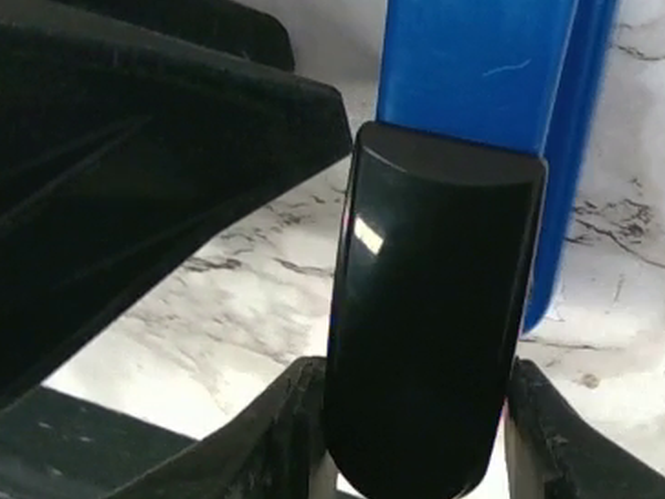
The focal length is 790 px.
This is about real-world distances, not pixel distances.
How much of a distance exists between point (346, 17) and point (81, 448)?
0.179 m

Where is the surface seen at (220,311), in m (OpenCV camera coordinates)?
(-0.028, 0.016, 0.208)

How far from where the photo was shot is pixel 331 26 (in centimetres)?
15.4

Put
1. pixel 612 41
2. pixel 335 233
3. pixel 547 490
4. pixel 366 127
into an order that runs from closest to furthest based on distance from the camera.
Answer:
1. pixel 547 490
2. pixel 366 127
3. pixel 612 41
4. pixel 335 233

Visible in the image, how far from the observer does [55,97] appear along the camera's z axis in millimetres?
108

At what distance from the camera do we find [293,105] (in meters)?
0.127

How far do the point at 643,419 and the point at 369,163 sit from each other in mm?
112

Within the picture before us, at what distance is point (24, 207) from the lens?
0.370 ft

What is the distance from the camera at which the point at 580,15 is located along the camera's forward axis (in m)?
0.117

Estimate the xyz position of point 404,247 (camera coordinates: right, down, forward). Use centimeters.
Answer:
(1.0, 0.0, 10.6)

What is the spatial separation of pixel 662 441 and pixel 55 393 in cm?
17.9

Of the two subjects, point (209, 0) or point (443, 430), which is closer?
point (443, 430)

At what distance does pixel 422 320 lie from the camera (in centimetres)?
10.9

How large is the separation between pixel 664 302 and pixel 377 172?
86 millimetres

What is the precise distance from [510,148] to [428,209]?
0.014 meters

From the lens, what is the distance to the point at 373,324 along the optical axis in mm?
111

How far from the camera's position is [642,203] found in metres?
0.149

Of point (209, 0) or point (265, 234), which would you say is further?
point (265, 234)

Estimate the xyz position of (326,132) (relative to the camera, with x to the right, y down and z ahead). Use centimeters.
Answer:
(-0.1, -1.9, 13.4)

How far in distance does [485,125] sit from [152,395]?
0.531ft

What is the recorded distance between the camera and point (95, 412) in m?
0.252

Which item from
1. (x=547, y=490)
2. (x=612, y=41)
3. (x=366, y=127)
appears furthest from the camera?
(x=612, y=41)

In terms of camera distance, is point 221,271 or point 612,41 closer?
point 612,41
